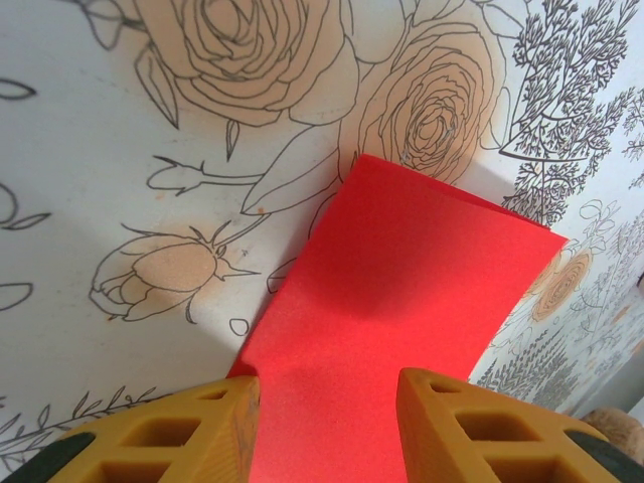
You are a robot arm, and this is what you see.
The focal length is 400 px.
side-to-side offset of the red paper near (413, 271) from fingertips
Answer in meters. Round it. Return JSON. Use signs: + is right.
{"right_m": 0.02}
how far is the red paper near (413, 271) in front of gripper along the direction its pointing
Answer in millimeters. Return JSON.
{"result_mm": 15}
